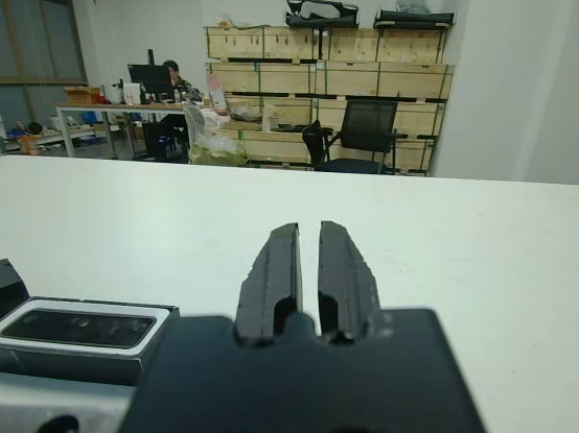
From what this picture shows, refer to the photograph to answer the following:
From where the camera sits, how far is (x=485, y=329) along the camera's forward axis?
217 millimetres

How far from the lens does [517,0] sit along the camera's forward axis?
208.1 centimetres

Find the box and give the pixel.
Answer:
(74, 353)

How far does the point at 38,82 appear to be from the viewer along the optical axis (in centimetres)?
434.0

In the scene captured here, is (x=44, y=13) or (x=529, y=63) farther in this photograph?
(x=44, y=13)

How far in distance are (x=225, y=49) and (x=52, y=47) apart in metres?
3.035

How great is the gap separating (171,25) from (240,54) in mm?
1843

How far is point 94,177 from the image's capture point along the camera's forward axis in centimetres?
61.0

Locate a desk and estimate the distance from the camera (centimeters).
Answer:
(120, 107), 337.8 centimeters

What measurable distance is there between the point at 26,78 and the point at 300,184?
5.203 meters

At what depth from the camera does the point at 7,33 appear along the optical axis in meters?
3.948

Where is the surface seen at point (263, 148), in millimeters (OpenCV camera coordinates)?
(-224, -599, 2840)

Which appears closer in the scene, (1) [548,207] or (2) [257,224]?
(2) [257,224]

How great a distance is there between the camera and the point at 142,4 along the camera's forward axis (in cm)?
425.3

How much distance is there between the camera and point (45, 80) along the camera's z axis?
4413 millimetres

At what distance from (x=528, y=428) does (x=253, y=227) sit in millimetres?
318

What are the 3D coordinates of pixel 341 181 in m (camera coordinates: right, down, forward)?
(0.103, -0.070, 0.616)

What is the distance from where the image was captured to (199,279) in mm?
284
